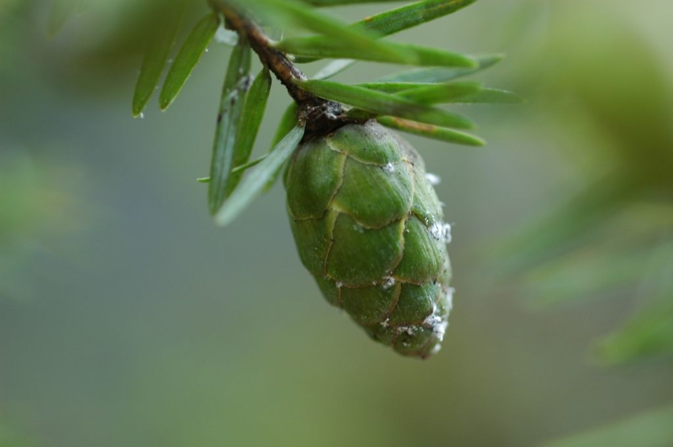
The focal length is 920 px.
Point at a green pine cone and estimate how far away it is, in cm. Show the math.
Location: (373, 234)
Edge pixels: (329, 135), (426, 357)
Size in pixels = sqrt((426 - 329)^2 + (357 - 135)^2) = 242 px
Physical size ≈ 2.0 cm
Distance from the camera = focal length * physical size / size in pixels = 920 * 2.0 / 242 = 7.6 cm
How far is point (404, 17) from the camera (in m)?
0.08
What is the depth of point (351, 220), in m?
0.07
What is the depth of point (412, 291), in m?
0.08
